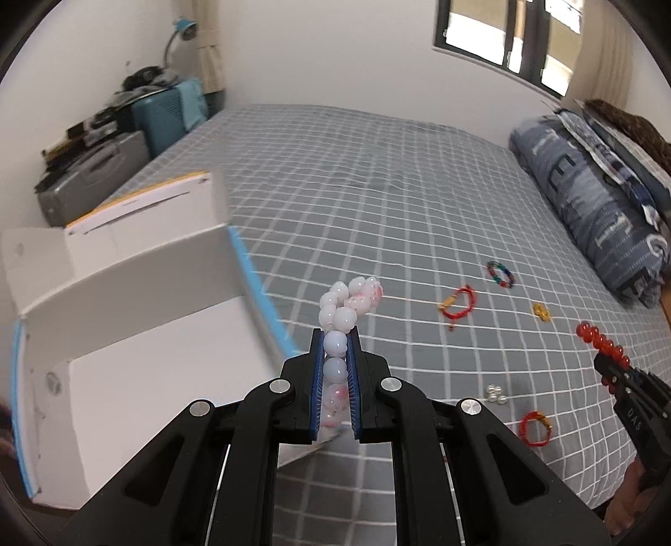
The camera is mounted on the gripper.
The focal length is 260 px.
**Any idea how far the bed near (377, 176) is from the open white cardboard box near (139, 336)?**
65.1 centimeters

**Tell me how far into the scene the bed near (377, 176) sits, measured from the camera.**
That's 65.9 centimeters.

**Compare the open white cardboard box near (139, 336) with the surface at (539, 322): which one is closer to the camera?**
Looks like the open white cardboard box near (139, 336).

